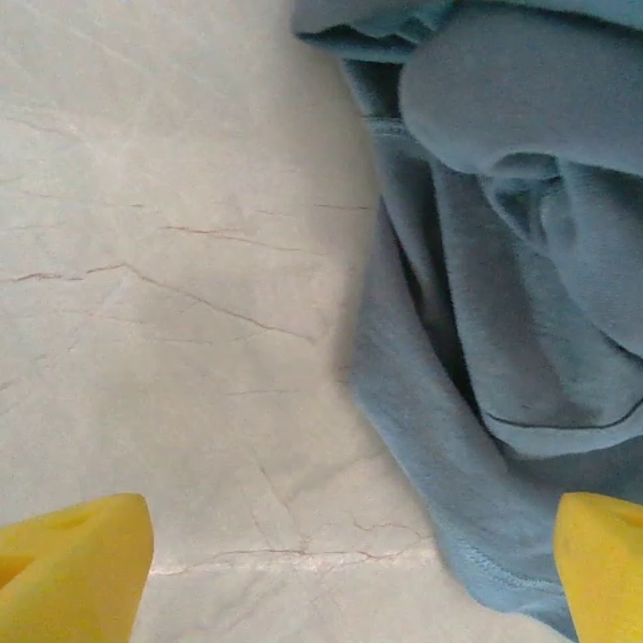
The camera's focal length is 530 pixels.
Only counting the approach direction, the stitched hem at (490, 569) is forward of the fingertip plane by 4.6 cm.
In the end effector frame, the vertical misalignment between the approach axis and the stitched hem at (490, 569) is 7.0 cm down.
